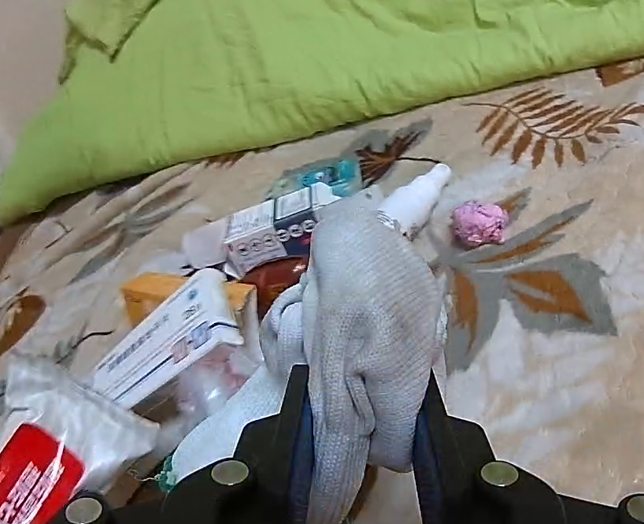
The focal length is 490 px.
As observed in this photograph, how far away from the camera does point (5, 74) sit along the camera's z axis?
3.097 ft

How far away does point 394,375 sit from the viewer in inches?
4.07

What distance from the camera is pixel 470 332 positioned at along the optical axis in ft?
0.776

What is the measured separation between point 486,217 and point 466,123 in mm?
177

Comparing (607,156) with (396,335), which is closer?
(396,335)

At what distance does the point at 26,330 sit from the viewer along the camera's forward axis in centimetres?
41.5

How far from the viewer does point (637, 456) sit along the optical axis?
0.477 feet

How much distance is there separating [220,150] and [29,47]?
2.523 feet

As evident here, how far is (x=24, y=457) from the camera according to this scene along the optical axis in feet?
0.532

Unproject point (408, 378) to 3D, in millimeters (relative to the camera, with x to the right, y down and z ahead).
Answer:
(19, 26, 104)

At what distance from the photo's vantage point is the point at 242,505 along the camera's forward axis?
0.078 metres

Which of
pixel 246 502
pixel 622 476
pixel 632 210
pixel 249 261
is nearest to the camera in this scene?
pixel 246 502

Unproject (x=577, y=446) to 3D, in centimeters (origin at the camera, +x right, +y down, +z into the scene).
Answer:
(10.0, 7.4, 16.2)

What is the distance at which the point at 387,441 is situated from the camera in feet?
0.346

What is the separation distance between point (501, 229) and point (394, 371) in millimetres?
200

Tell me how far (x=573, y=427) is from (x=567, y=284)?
8.8 cm

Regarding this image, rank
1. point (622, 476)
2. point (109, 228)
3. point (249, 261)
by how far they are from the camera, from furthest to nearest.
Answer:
1. point (109, 228)
2. point (249, 261)
3. point (622, 476)

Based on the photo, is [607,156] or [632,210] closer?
[632,210]

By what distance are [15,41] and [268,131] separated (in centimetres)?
85.5

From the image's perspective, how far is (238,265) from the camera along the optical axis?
33.9cm

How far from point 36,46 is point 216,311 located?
1052 millimetres

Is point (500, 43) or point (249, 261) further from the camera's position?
point (500, 43)

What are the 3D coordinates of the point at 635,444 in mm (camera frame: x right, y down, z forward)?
(121, 72, 149)
